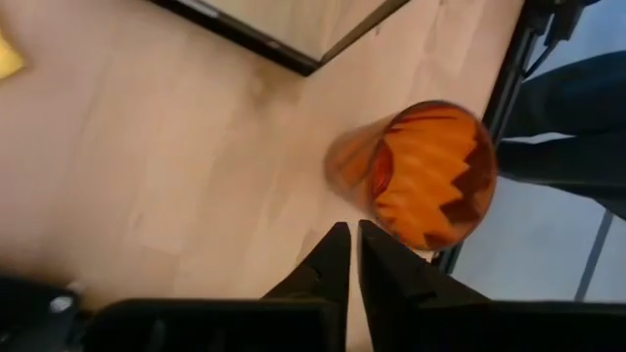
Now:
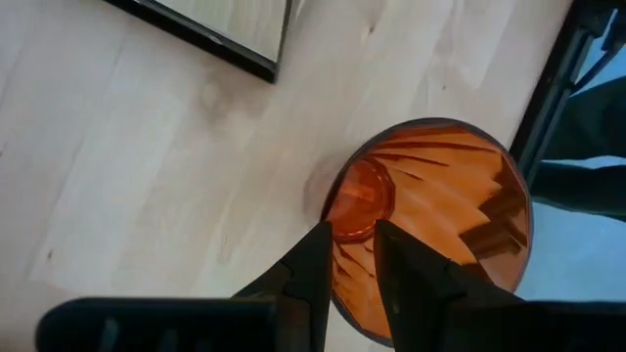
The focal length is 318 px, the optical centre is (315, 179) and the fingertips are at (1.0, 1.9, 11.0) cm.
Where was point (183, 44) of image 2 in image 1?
[236, 47]
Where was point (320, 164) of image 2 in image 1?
[339, 140]
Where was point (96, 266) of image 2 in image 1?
[175, 227]
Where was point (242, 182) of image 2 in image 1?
[282, 156]
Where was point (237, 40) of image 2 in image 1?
[292, 45]
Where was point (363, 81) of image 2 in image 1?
[372, 73]
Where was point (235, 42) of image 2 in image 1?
[290, 47]
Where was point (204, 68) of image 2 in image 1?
[252, 66]
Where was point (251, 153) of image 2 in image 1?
[289, 132]
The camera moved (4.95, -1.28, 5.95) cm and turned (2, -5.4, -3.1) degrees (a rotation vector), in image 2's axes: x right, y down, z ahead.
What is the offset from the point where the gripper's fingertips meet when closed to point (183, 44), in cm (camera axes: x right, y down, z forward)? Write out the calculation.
In image 1: (236, 47)
Lens distortion: small
Corrected for the turn = (236, 47) rotated by (-2, 5.4, 3.1) degrees = (275, 59)
Parallax in x = 275 − 183 = 92 px
Pixels from centre = 275 − 315 = -40 px
Depth = (focal length × move right − pixels from centre × move ahead) / parallax = (318 × 4.95 − (-40) × 5.95) / 92 = (1574.1 − (-238)) / 92 = 1812.1 / 92 = 19.7 cm
Right of the camera = (x − centre x) × depth / focal length = (183 − 315) × 19.7 / 318 = -8.2 cm
Down from the camera = (y − centre y) × depth / focal length = (44 − 179) × 19.7 / 318 = -8.4 cm
From the fingertips = (right, down, depth) − fingertips = (-8.2, -8.4, 19.7) − (1.0, 1.9, 11.0) = (-9.2, -10.3, 8.7) cm
Would the fingertips close on that exact spot? no
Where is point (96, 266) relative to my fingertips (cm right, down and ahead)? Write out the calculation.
In image 1: (175, 227)
Lens distortion: small
Corrected for the turn = (175, 227) rotated by (-2, 5.4, 3.1) degrees = (206, 230)
Parallax in x = 206 − 96 = 110 px
Pixels from centre = 206 − 315 = -109 px
Depth = (focal length × move right − pixels from centre × move ahead) / parallax = (318 × 4.95 − (-109) × 5.95) / 110 = (1574.1 − (-648.55)) / 110 = 2222.65 / 110 = 20.2 cm
Right of the camera ≈ -14.1 cm
Down from the camera ≈ 5.6 cm
From the fingertips = (right, down, depth) − fingertips = (-14.1, 5.6, 20.2) − (1.0, 1.9, 11.0) = (-15.1, 3.7, 9.2) cm
Would the fingertips close on that exact spot? no
